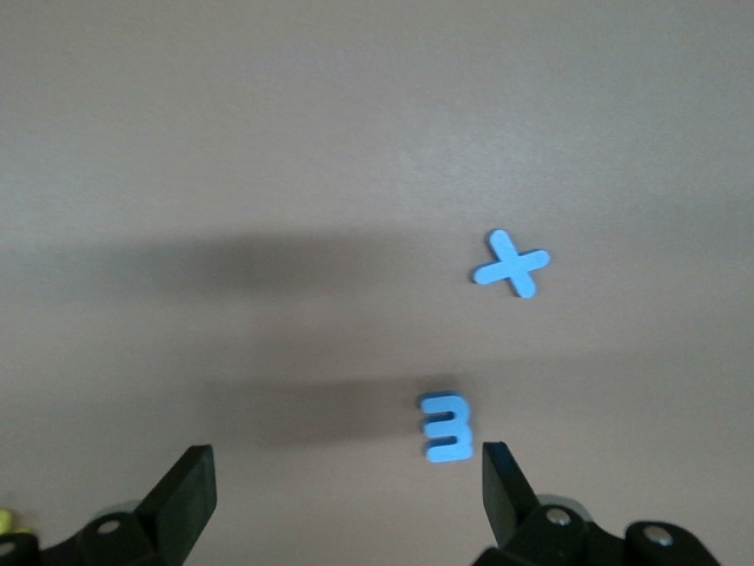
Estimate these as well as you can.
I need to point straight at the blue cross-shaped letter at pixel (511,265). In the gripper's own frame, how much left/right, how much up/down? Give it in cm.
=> Right 8 cm, then up 6 cm
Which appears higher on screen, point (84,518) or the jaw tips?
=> The jaw tips
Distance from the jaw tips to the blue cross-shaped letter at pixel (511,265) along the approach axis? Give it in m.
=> 0.07 m
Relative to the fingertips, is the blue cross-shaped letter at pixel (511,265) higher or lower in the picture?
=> Higher
